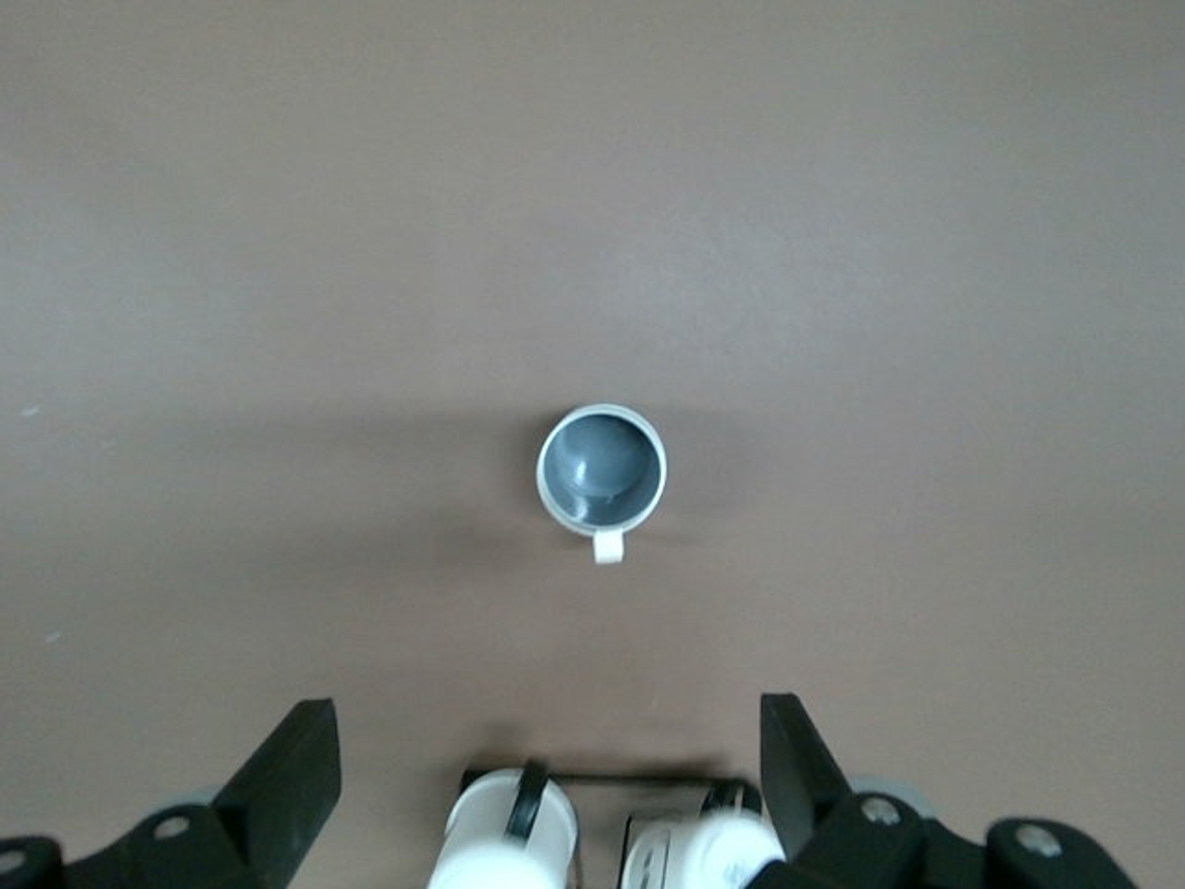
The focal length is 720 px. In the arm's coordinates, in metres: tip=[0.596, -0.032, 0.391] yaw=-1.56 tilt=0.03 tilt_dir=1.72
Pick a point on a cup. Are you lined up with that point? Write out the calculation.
Cup: pixel (602, 462)
Going straight down, the gripper lands at: (593, 465)
Offset right in the image ~ 0.007 m
Offset up in the image ~ 0.003 m
Image right, in the arm's axes = (cos(yaw), sin(yaw)) = (cos(-1.56), sin(-1.56)) = (0.011, -1.000)
Image up, in the arm's axes = (-sin(yaw), cos(yaw)) = (1.000, 0.011)
Move = offset right * image right + offset up * image up = 0.007 * (0.011, -1.000) + 0.003 * (1.000, 0.011) = (0.003, -0.007) m
New position = tip + move = (0.596, -0.032) + (0.003, -0.007) = (0.599, -0.039) m
Length of the move = sqrt(0.003**2 + (-0.007)**2) = 0.008 m
Lined up (within 0.02 m)? 0.008 < 0.02, so yes
